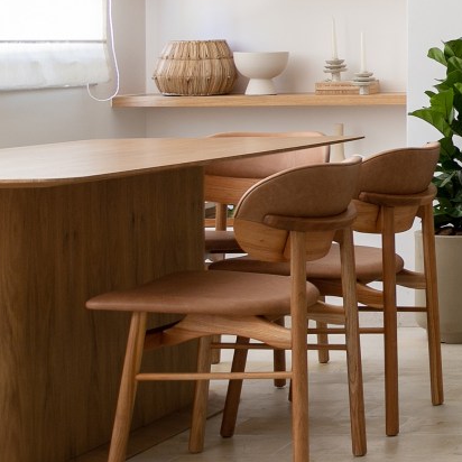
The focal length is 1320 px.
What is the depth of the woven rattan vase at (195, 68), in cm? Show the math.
Edge pixels: (153, 74), (237, 74)
True size: about 39.1 cm
Size in pixels = 237 - 153 = 84 px
Distance = focal length * true size / size in pixels = 1320 * 39.1 / 84 = 614.4 cm
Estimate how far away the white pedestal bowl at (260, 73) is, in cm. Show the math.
Edge pixels: (234, 61), (288, 61)
True size: about 25.2 cm
Size in pixels = 288 - 234 = 54 px
Distance = focal length * true size / size in pixels = 1320 * 25.2 / 54 = 616.0 cm
